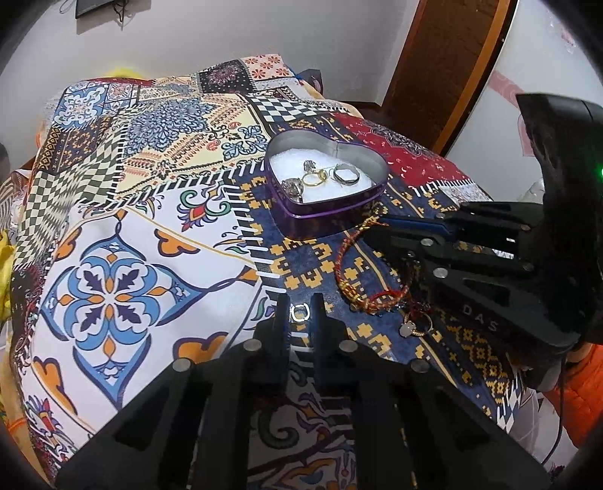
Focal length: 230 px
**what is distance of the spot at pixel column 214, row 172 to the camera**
194 millimetres

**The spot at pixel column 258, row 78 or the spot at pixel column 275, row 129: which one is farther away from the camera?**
The spot at pixel column 258, row 78

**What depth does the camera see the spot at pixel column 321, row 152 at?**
199 millimetres

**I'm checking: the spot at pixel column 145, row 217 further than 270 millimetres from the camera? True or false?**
False

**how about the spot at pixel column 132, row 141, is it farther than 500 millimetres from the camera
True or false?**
False

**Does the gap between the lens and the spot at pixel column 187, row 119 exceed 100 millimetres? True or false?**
True

